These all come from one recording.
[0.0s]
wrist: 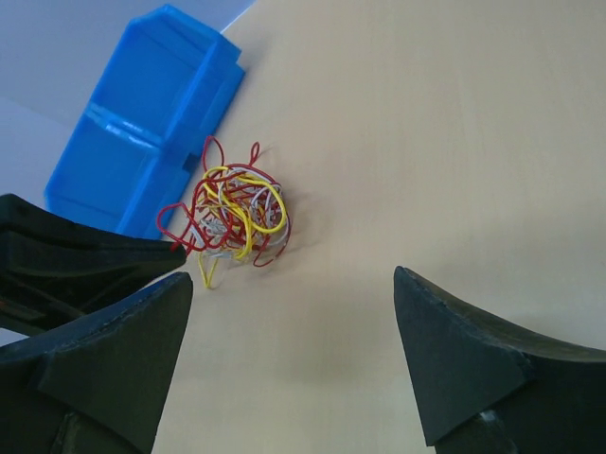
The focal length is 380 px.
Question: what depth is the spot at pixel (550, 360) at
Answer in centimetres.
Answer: 5.7cm

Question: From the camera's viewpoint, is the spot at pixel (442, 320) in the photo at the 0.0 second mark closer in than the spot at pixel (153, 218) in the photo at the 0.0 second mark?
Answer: Yep

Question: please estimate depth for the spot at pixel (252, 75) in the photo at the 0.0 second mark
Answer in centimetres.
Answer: 46.8cm

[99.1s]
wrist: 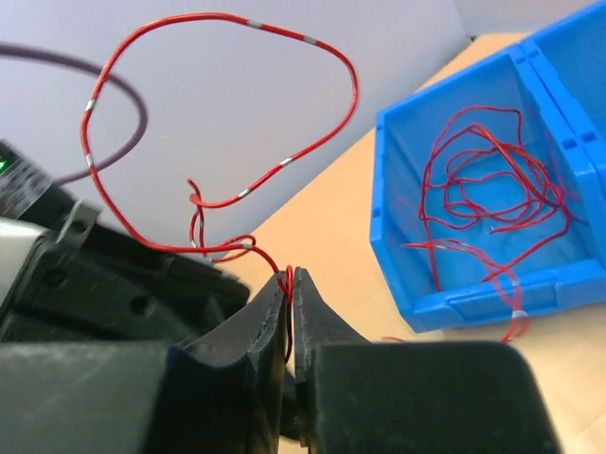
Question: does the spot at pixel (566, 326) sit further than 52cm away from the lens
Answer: Nope

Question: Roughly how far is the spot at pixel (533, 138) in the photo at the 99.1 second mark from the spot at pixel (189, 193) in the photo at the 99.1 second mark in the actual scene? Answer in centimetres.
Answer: 51.9cm

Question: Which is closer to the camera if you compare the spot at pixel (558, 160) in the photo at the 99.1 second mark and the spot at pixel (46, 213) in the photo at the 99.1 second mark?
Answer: The spot at pixel (46, 213) in the photo at the 99.1 second mark

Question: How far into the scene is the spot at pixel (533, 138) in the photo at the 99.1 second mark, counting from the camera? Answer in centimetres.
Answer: 39.0cm

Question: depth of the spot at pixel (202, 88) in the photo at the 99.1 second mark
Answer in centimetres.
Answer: 59.1cm

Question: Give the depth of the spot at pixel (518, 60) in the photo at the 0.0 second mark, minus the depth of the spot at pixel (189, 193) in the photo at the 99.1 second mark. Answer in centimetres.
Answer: -43.7cm

